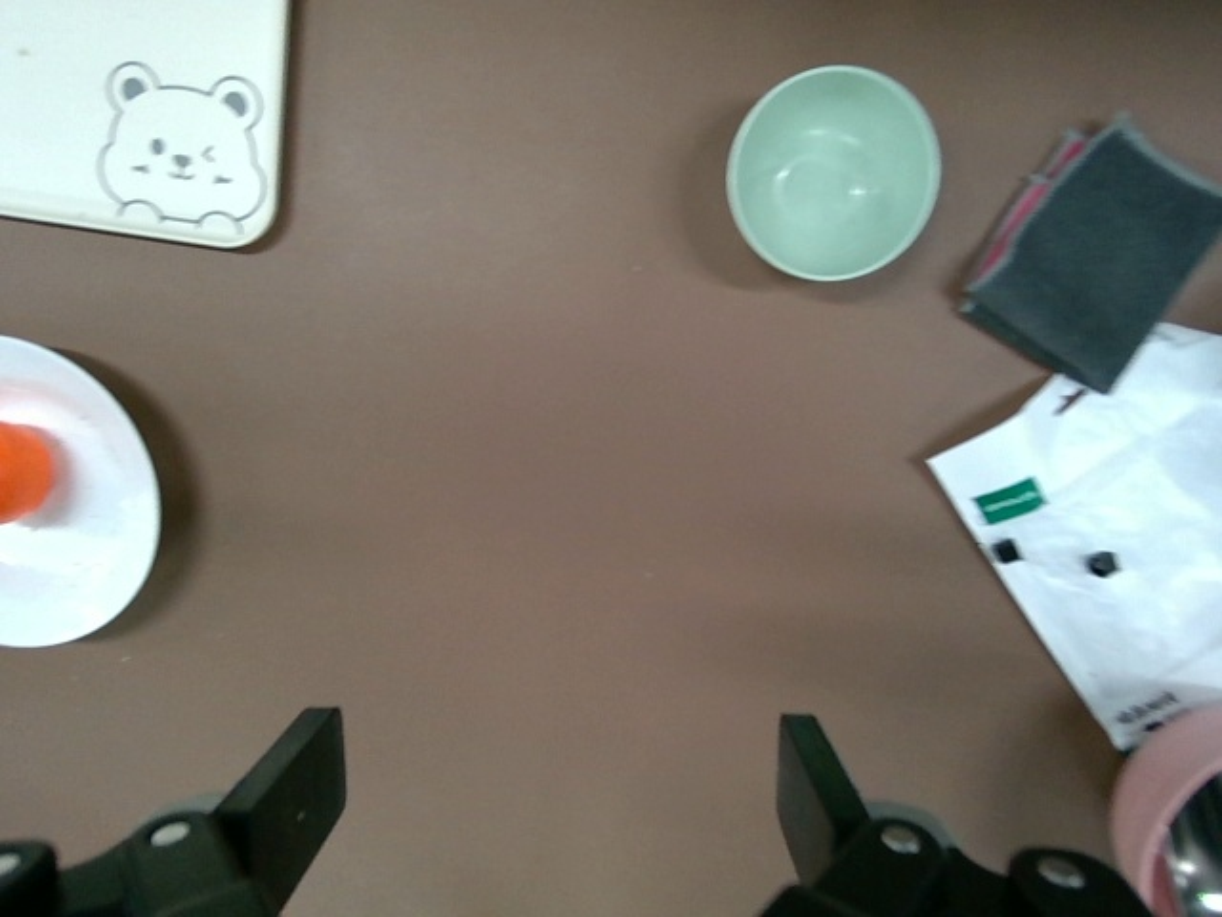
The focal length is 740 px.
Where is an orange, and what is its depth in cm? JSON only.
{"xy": [23, 472], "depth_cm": 50.5}
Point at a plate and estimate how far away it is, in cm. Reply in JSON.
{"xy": [86, 562], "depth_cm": 54.7}
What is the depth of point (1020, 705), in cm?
53.7
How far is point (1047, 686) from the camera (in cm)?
53.3
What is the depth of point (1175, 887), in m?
0.49
